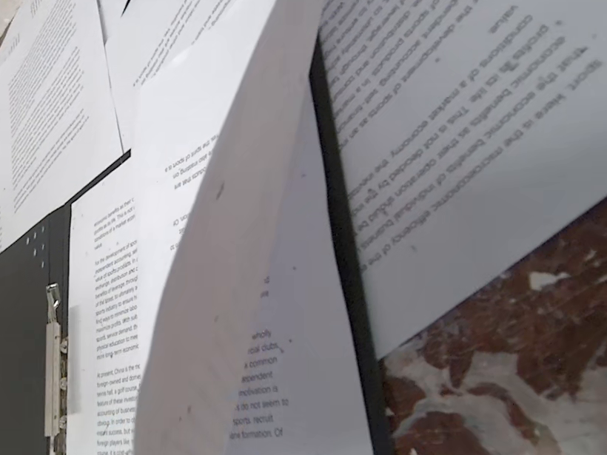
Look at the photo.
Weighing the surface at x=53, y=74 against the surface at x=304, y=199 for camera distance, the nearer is the surface at x=304, y=199.
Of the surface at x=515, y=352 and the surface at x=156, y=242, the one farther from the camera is the surface at x=156, y=242.
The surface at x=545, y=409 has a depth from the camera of 6.6 inches.
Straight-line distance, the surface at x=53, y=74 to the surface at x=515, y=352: 16.2 inches.
